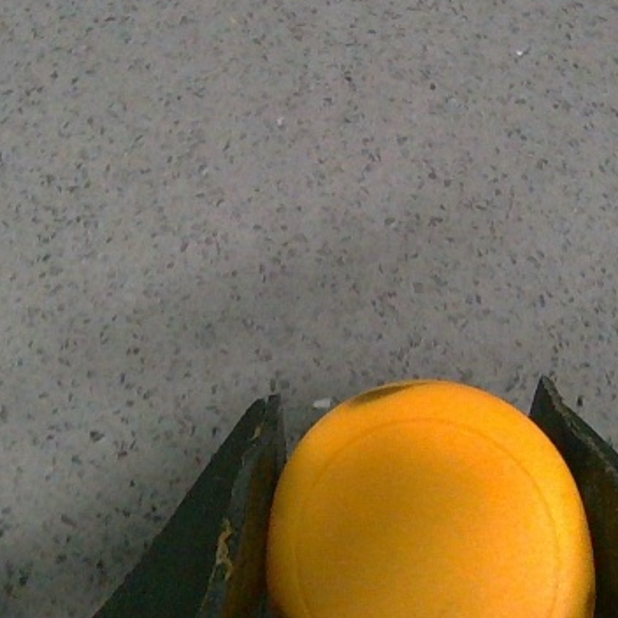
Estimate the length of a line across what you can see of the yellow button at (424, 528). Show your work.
Physical size: about 3.5 cm
Edge pixels: (271, 528), (587, 528)
Apparent size = 587 - 271 = 316 px
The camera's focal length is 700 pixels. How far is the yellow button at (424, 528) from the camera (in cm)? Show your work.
Distance from the camera = focal length * physical size / apparent size = 700 * 3.5 / 316 = 7.8 cm
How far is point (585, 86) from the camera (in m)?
0.242
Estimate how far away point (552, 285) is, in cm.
20.7
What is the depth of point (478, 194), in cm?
21.9
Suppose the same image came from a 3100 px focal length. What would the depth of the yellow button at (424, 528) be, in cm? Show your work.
Distance from the camera = focal length * physical size / apparent size = 3100 * 3.5 / 316 = 34.3 cm
